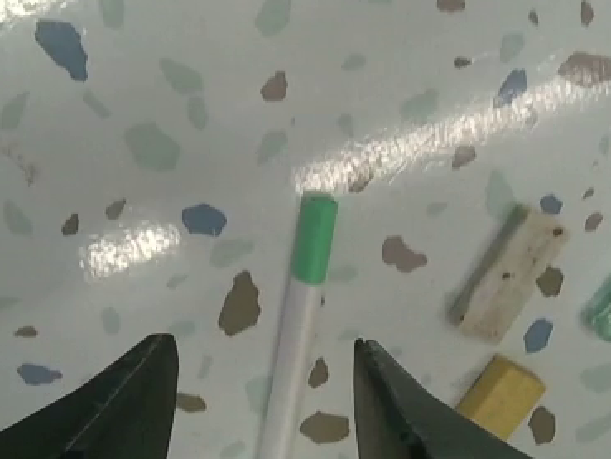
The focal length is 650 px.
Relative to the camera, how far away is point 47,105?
21.3cm

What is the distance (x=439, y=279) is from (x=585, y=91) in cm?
8.8

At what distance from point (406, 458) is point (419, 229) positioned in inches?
6.86

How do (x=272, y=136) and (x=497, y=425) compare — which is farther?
(x=497, y=425)

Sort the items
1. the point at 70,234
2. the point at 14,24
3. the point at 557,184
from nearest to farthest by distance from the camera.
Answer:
the point at 14,24 → the point at 70,234 → the point at 557,184

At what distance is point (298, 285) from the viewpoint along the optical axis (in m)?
0.242

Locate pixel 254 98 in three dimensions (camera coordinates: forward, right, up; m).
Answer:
(0.223, -0.018, 0.045)

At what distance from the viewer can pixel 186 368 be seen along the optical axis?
25.0 centimetres

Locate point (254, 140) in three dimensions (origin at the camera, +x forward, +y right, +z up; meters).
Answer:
(0.227, -0.018, 0.031)

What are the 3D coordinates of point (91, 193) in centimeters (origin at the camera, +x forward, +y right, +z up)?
(22.4, -7.4, 1.3)

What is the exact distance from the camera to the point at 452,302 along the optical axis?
0.259 meters

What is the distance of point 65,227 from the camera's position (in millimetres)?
226

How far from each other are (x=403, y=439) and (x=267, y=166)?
0.515 ft

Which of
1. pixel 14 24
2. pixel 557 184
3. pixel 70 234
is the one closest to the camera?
pixel 14 24

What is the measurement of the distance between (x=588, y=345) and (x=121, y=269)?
0.196 m

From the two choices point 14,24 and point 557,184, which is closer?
point 14,24

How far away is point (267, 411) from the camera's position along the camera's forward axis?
262 mm

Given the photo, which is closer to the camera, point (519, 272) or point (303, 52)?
point (303, 52)

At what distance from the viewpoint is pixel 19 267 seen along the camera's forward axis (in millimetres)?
228

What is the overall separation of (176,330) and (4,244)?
69 mm

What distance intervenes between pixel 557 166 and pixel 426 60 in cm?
6.8

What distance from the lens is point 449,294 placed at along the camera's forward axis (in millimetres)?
258

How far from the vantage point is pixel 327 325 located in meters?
0.254
